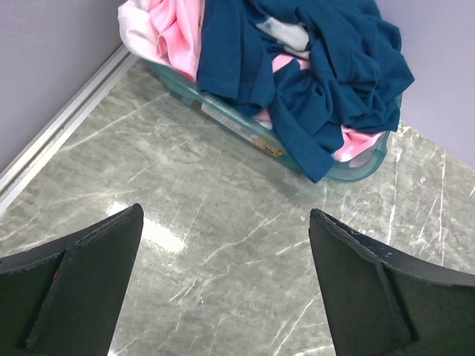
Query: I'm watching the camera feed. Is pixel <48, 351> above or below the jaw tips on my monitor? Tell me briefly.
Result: In the photo, pixel <48, 351> is below the jaw tips.
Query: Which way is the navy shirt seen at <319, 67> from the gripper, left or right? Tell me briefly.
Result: Hmm, right.
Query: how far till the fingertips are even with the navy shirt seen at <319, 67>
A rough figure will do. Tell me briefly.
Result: 23 centimetres.
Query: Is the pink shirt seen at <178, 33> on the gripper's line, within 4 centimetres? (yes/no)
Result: No
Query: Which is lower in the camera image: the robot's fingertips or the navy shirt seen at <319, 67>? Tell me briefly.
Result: In the camera image, the robot's fingertips appear lower than the navy shirt seen at <319, 67>.
